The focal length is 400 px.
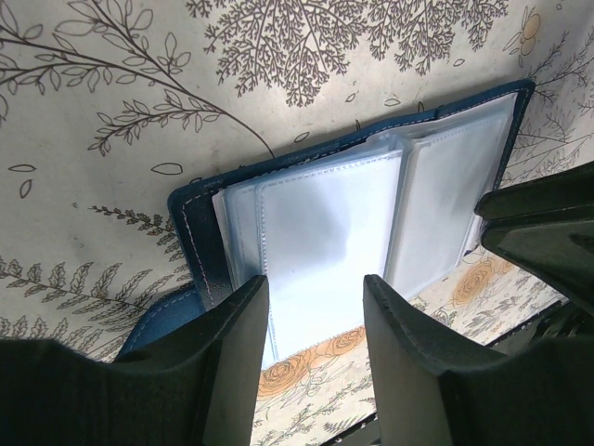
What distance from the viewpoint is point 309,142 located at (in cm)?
13.5

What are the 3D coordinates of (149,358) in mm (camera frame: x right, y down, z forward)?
(-26, 24, 71)

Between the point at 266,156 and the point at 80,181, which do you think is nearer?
the point at 80,181

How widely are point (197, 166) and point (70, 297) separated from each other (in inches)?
2.16

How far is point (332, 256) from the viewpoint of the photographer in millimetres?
156

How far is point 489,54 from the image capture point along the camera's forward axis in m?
0.155

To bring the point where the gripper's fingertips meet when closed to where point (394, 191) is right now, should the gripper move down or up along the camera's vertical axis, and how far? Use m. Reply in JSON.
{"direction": "up", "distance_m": 0.032}

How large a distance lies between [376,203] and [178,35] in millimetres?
87

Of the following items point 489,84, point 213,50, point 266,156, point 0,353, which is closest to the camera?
point 0,353

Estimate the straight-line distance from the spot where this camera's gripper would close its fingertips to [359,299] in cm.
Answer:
4.1

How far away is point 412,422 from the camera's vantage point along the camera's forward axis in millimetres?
68

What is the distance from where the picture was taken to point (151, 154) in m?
0.112

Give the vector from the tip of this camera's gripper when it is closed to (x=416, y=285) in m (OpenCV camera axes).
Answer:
(0.054, 0.012, 0.052)

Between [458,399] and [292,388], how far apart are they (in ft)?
0.610

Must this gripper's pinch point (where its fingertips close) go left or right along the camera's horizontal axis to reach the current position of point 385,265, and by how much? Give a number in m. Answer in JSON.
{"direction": "right", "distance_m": 0.033}

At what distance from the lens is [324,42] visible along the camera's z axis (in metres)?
0.118

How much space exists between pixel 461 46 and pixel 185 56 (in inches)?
4.03

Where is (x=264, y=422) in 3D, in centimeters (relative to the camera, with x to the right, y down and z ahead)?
(-1.8, 11.2, 22.4)

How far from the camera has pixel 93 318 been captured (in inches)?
5.17

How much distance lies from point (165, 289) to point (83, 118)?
0.063 meters

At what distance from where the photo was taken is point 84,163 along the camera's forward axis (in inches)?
4.12

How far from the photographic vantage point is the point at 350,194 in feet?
0.464

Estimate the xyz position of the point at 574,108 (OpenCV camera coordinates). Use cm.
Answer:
(15.3, -6.3, 20.9)

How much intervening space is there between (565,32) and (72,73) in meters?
0.195

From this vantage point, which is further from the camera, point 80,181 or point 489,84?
point 489,84

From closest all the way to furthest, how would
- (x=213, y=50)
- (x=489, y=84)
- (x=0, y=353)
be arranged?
(x=0, y=353) < (x=213, y=50) < (x=489, y=84)

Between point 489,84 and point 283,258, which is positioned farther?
point 489,84
